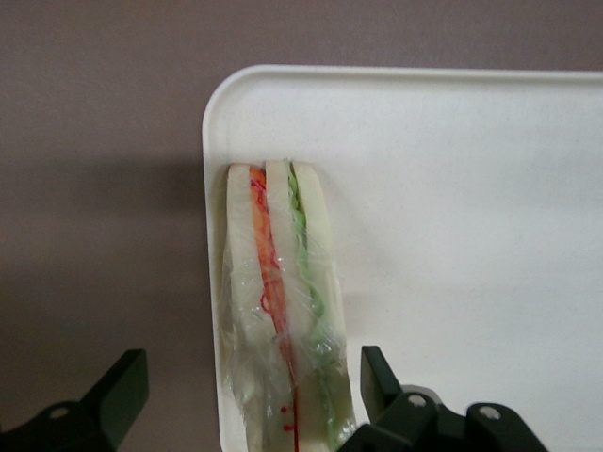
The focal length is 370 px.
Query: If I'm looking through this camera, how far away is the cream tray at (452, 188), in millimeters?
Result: roughly 212 millimeters
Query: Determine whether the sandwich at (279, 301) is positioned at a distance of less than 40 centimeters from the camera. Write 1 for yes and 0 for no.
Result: 1
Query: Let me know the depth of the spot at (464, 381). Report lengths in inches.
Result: roughly 9.6 inches
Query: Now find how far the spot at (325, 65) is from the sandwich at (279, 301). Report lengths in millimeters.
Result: roughly 127 millimeters
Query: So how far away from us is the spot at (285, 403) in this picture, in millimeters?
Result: roughly 144 millimeters
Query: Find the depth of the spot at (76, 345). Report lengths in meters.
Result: roughly 0.237 meters
